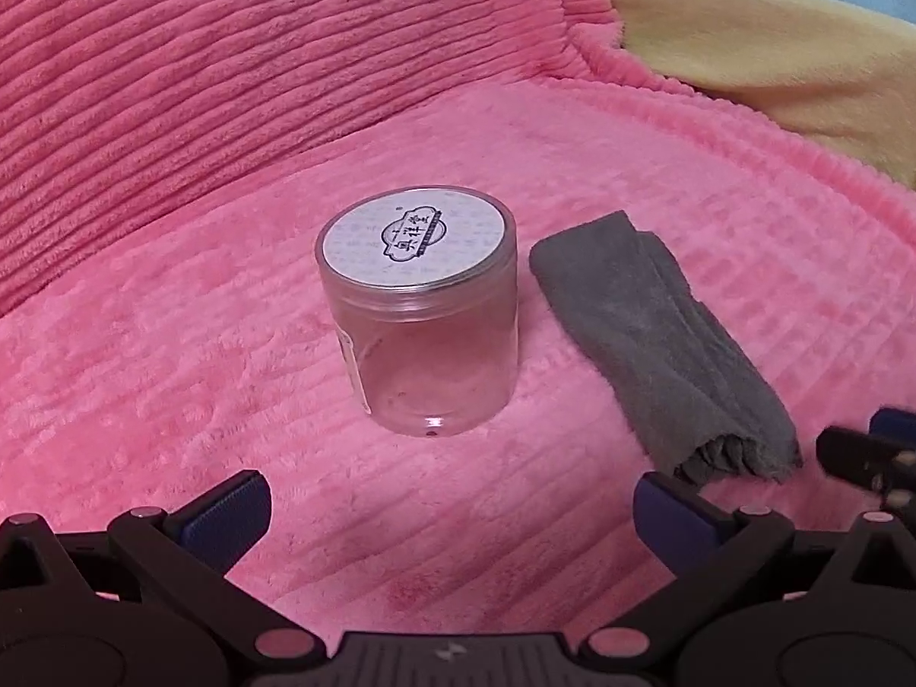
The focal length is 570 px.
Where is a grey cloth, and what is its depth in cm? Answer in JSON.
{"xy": [695, 402], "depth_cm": 20.6}
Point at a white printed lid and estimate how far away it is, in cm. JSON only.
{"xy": [413, 237], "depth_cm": 23.9}
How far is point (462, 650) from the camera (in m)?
0.059
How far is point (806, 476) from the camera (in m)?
0.213
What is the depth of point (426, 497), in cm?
23.4
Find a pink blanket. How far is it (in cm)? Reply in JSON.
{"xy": [121, 76], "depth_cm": 36.0}
